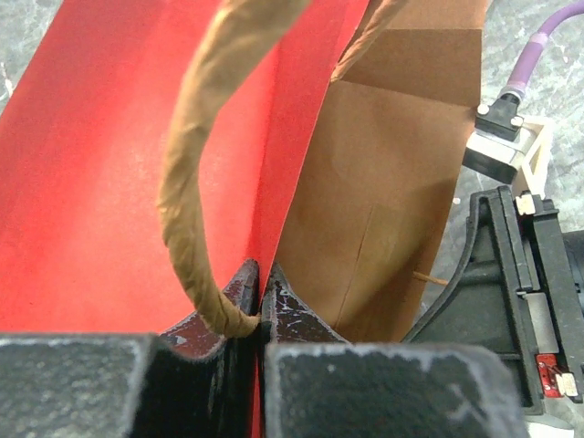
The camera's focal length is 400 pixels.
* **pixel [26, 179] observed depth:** 27 cm
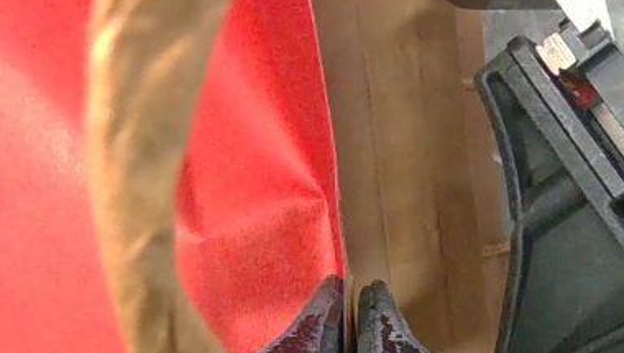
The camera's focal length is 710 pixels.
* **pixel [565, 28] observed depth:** 17 cm
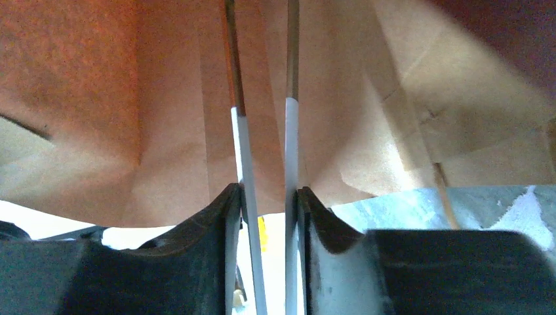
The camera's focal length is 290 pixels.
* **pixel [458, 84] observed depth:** 11 cm
